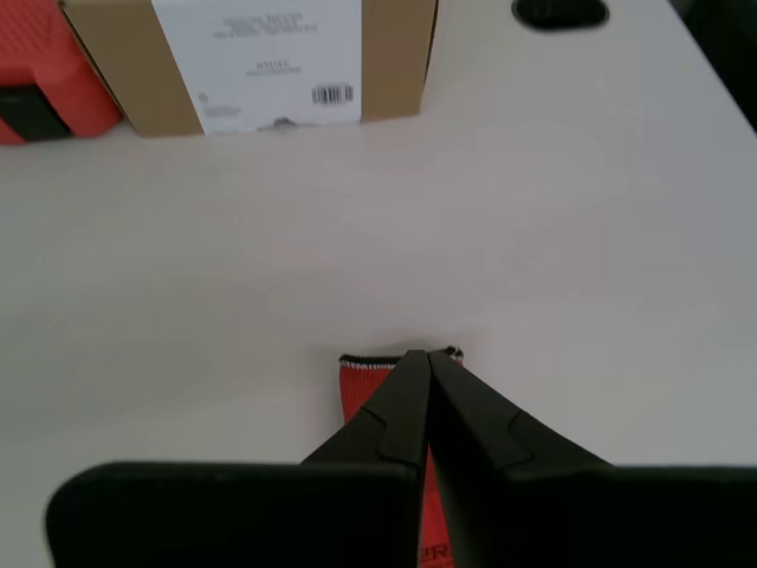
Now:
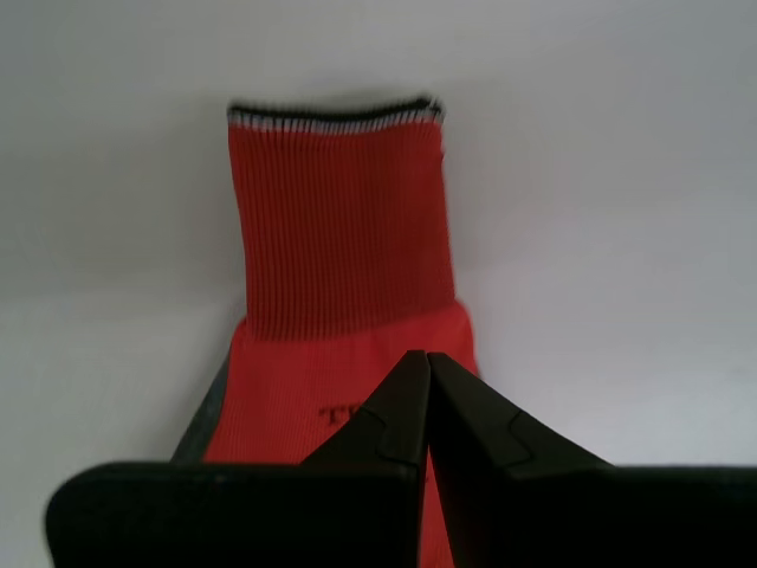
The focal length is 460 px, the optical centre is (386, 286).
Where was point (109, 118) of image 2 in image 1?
[264, 357]
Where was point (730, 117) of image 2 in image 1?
[647, 343]
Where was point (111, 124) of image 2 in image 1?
[265, 361]
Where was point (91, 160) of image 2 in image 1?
[252, 382]
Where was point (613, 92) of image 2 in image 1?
[568, 331]
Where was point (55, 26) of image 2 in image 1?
[241, 308]
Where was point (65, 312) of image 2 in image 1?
hidden
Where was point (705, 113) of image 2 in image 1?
[630, 341]
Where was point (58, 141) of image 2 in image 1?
[234, 371]
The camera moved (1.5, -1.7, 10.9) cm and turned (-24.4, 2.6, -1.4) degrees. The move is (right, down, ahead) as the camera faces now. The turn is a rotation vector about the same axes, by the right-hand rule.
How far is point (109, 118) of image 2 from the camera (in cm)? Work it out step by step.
In image 1: (264, 357)
Lens distortion: small
Without the rotation = (264, 357) rotated by (24.4, -2.6, 1.4) degrees = (238, 153)
Disparity in x = 238 − 109 = 129 px
Pixels from centre = 238 − 386 = -148 px
Depth = (focal length × move right − pixels from centre × move ahead) / disparity = (460 × 1.5 − (-148) × 10.9) / 129 = (690 − (-1613.2)) / 129 = 2303.2 / 129 = 17.9 cm
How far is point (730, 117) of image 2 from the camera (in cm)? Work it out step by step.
In image 1: (647, 343)
Lens distortion: small
Without the rotation = (647, 343) rotated by (24.4, -2.6, 1.4) degrees = (630, 150)
Disparity in x = 630 − 730 = -100 px
Pixels from centre = 630 − 386 = 244 px
Depth = (focal length × move right − pixels from centre × move ahead) / disparity = (460 × 1.5 − 244 × 10.9) / (-100) = (690 − 2659.6) / (-100) = -1969.6 / (-100) = 19.7 cm
